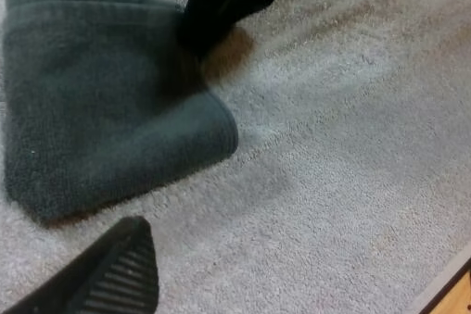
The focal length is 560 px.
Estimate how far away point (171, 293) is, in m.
0.313
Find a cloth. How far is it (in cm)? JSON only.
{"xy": [113, 117], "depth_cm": 36.0}
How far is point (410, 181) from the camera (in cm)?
39.5
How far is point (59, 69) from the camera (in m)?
0.363
